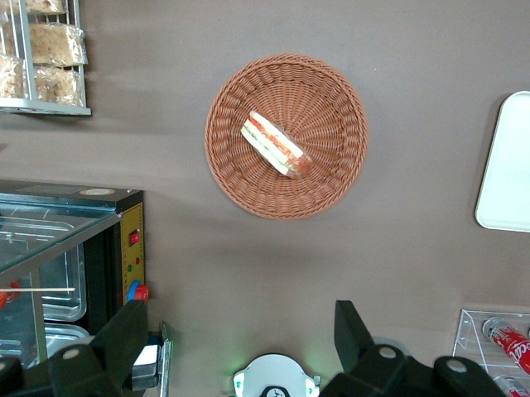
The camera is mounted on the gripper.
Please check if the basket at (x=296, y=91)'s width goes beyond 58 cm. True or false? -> false
